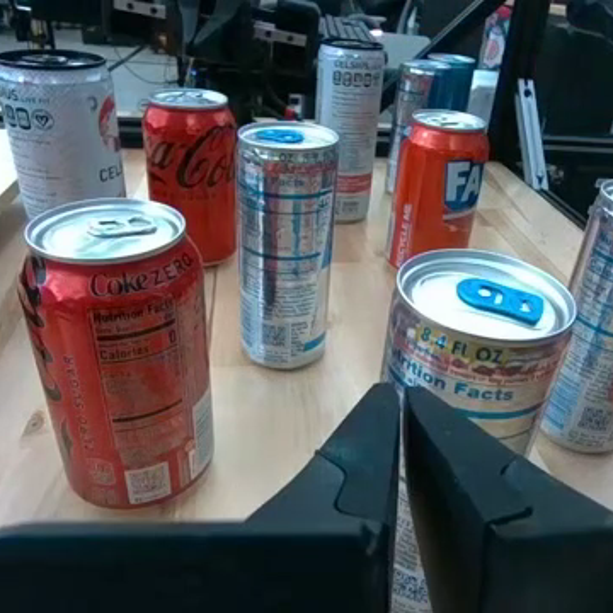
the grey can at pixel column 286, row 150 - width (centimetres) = 5
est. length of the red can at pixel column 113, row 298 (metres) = 0.13
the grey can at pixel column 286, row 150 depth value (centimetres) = 27
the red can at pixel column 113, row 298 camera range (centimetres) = 18
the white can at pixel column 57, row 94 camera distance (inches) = 11
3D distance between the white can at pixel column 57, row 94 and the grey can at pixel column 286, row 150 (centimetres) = 12
